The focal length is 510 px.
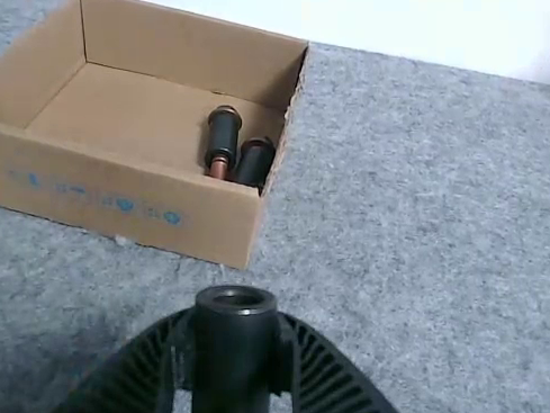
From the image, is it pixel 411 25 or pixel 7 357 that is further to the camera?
pixel 411 25

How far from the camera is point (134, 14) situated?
12.83 inches

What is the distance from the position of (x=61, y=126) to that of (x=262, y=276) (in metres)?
0.156

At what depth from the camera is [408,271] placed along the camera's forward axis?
0.264m

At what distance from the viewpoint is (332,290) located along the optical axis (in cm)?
24.6

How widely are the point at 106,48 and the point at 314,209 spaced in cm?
18.3

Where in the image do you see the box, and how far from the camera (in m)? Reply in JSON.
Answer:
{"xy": [102, 196], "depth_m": 0.230}

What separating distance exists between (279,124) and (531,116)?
0.205 metres

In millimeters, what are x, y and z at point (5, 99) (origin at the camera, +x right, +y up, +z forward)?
(-143, 57, 269)

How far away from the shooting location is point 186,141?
0.310 m

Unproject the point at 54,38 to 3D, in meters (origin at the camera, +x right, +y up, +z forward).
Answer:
(-0.133, 0.101, 0.307)

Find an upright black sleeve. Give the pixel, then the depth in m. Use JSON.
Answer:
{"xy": [231, 379], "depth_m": 0.109}

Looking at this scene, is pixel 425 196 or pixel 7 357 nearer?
pixel 7 357

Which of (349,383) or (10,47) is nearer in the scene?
(349,383)

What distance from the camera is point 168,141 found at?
0.308 meters

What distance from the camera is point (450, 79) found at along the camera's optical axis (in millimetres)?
425

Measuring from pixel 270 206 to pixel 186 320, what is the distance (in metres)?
0.175

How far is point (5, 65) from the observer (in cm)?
26.3

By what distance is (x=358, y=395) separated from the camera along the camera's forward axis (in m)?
0.093
